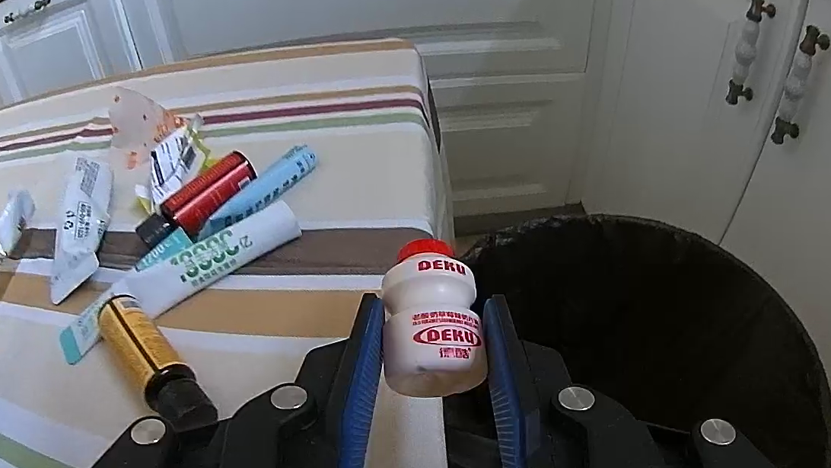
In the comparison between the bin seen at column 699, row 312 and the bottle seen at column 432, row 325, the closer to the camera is the bottle.
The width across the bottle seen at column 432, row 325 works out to 2.3 centimetres.
